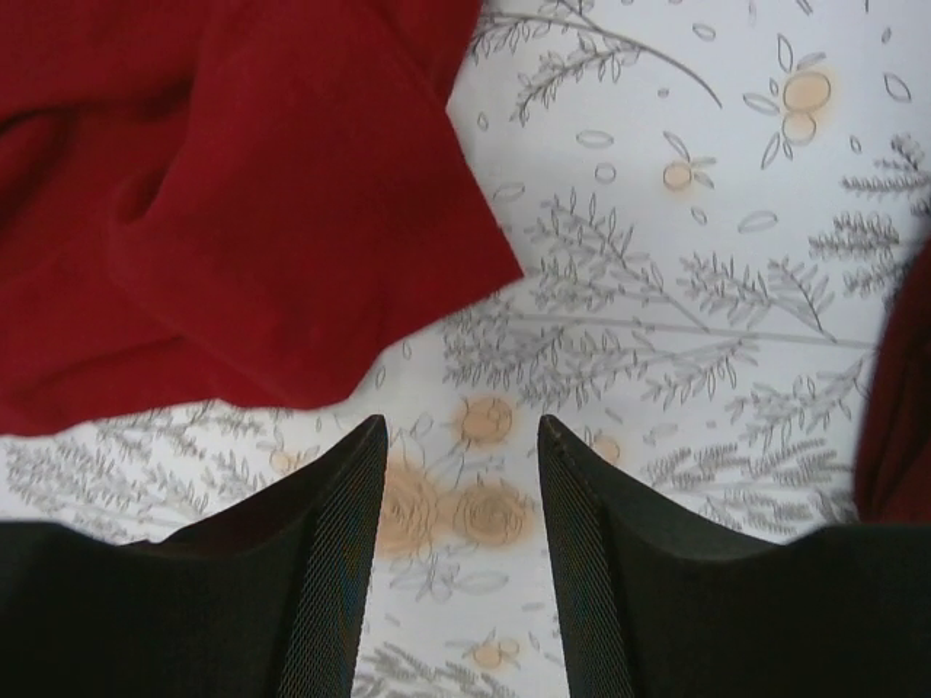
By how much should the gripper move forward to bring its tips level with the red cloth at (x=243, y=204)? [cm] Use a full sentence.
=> Looking down the gripper's axis, the fingertips are behind the red cloth at (x=243, y=204) by 5.1 cm.
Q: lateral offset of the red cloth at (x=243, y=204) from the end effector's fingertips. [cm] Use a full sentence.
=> To line the gripper up with the red cloth at (x=243, y=204), it needs to move 6.0 cm to the left.
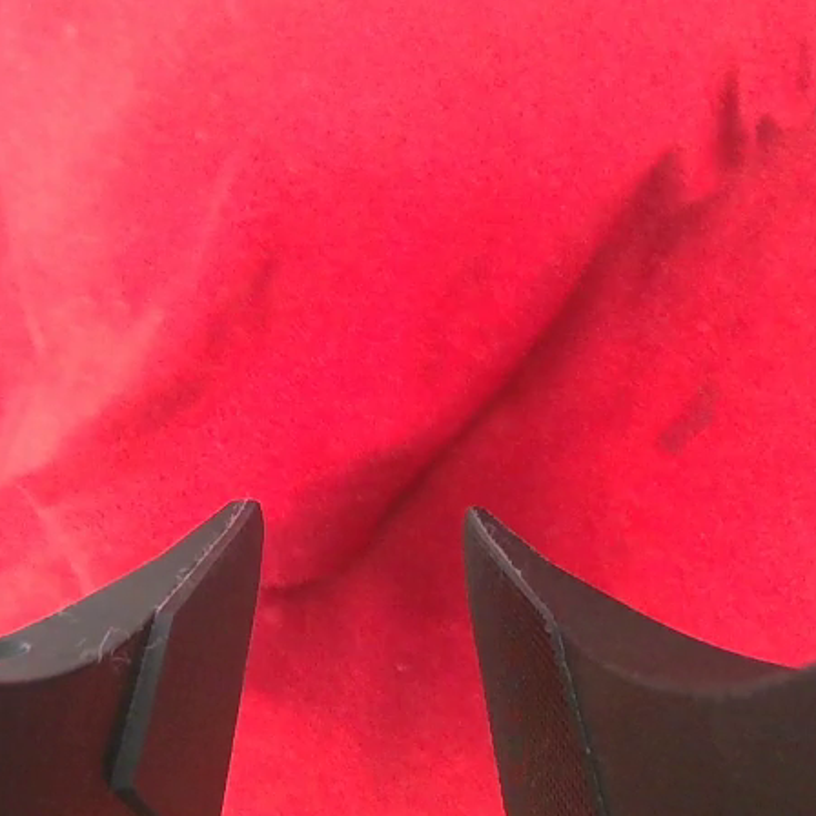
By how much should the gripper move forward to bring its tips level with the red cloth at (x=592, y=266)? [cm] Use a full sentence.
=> Looking down the gripper's axis, the fingertips are behind the red cloth by 3.3 cm.
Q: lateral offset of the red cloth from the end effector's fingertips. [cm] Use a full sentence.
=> To line the gripper up with the red cloth, it needs to move 4.6 cm to the right.
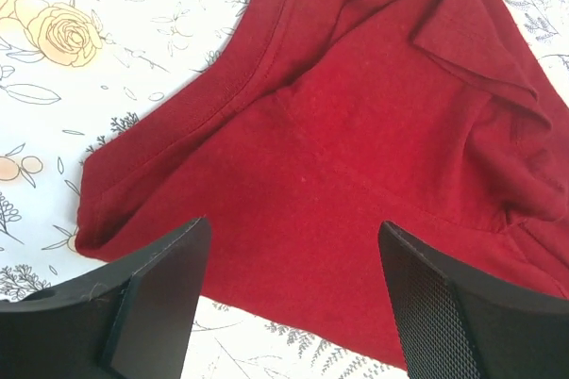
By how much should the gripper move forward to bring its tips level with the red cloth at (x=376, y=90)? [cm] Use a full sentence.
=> Looking down the gripper's axis, the fingertips are behind the red cloth by 9.9 cm.
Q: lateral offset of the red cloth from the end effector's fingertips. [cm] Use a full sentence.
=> To line the gripper up with the red cloth, it needs to move 4.8 cm to the right.
